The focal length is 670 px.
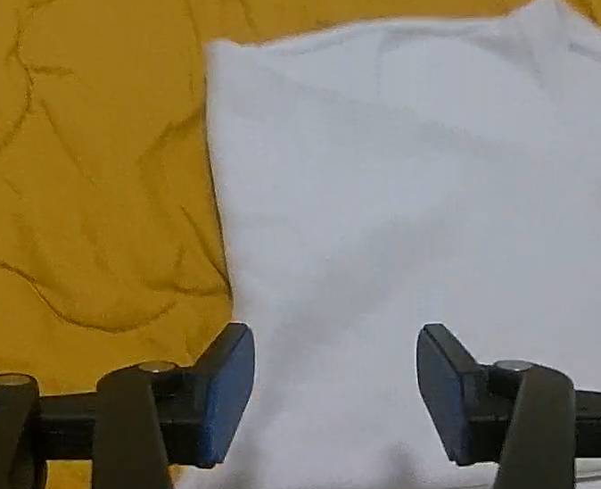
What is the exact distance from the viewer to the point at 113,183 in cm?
28.1

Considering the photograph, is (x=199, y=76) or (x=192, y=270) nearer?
(x=192, y=270)

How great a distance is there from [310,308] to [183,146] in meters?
0.102

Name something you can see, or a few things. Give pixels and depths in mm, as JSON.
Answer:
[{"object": "white T-shirt", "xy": [555, 192], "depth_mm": 294}]

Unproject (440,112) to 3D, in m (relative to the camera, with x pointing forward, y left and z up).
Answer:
(0.317, -0.068, 0.064)

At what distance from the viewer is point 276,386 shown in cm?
22.4

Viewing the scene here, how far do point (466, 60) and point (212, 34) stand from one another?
0.139 m

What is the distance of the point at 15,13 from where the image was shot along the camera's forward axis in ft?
1.129

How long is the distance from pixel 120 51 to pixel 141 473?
0.968 ft

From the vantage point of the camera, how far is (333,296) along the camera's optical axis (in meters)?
0.249

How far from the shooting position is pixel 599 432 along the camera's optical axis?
0.095 meters

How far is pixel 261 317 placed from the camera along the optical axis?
241 millimetres

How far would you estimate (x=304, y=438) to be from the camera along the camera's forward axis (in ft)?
0.698

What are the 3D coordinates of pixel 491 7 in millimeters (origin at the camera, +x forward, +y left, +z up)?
(387, -120, 148)

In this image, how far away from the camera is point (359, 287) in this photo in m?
0.253

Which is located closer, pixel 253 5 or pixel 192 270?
pixel 192 270

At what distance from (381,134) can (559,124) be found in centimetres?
10.0

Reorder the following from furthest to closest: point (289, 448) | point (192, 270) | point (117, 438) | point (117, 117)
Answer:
point (117, 117) → point (192, 270) → point (289, 448) → point (117, 438)
